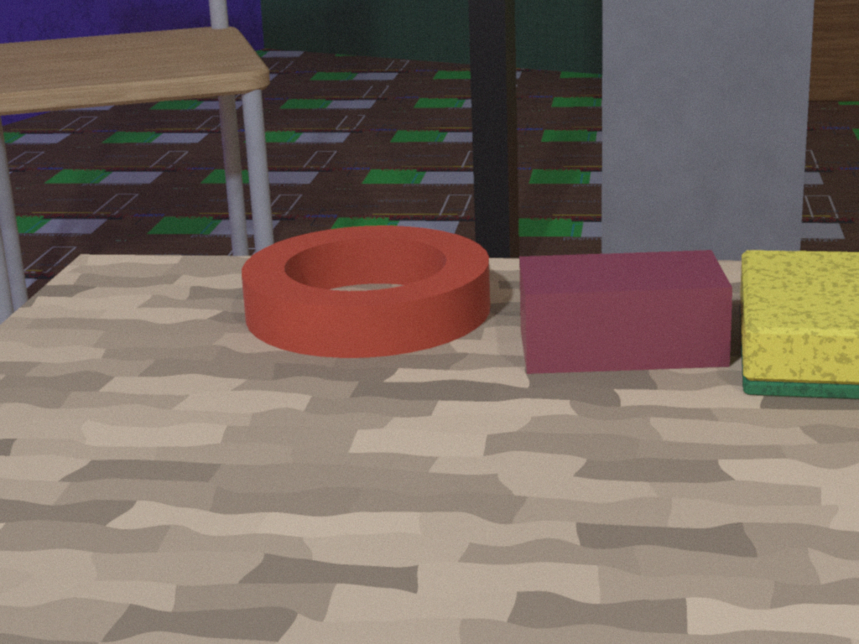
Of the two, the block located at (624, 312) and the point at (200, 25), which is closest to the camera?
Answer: block located at (624, 312)
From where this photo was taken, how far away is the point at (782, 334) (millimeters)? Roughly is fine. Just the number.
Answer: 563
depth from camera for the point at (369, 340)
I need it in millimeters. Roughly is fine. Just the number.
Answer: 626
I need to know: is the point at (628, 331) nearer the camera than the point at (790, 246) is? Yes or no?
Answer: Yes.
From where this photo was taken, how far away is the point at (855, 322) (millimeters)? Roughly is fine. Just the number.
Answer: 566
